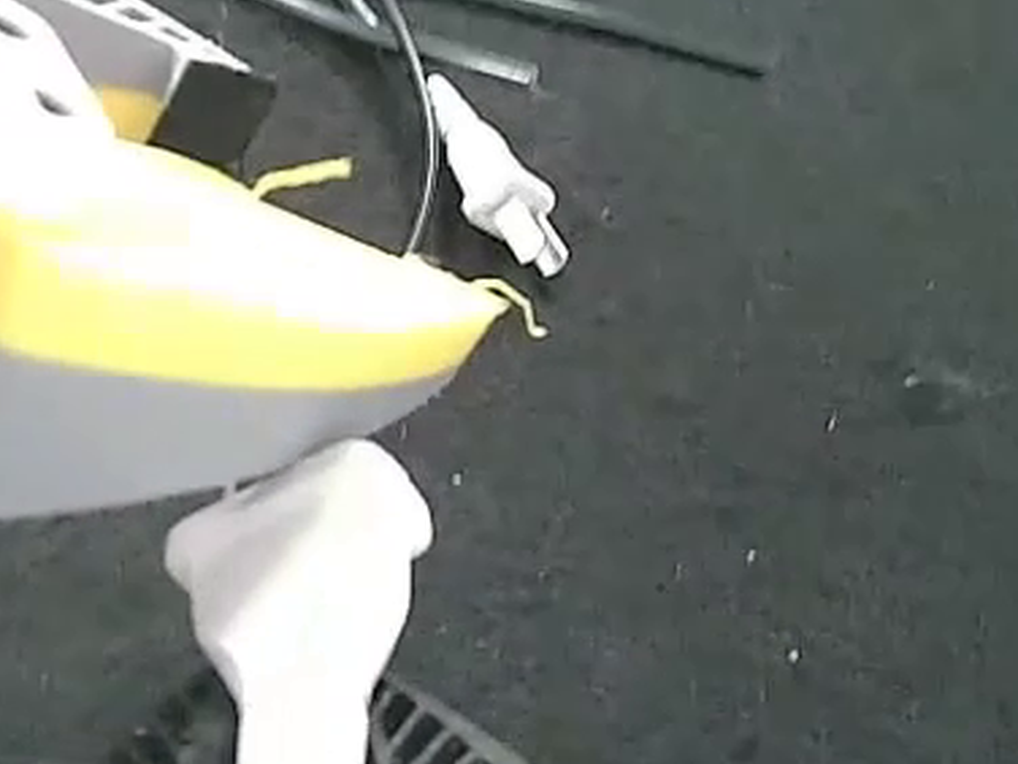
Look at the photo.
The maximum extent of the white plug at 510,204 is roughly 0.041 m.
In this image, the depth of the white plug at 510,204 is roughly 0.266 m.
